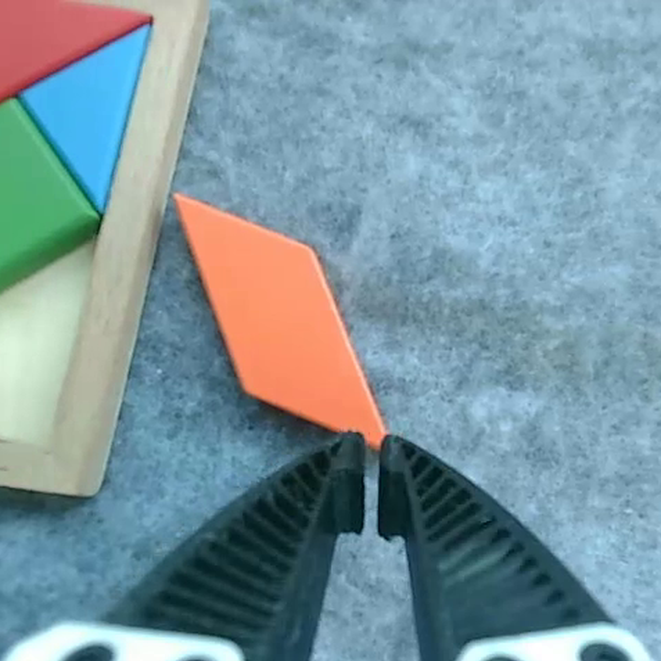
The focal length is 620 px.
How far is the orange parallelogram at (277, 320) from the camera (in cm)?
13.2
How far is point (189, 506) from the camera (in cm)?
13.5
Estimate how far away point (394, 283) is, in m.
0.149
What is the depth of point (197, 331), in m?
0.144
